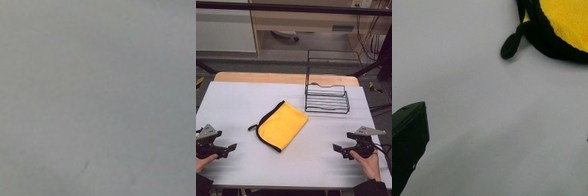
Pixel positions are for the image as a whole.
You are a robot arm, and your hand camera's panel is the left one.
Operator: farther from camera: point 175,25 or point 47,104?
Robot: Point 175,25 is farther.
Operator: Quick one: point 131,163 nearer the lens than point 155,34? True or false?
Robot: true
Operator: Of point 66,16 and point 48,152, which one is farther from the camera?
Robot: That's point 66,16.
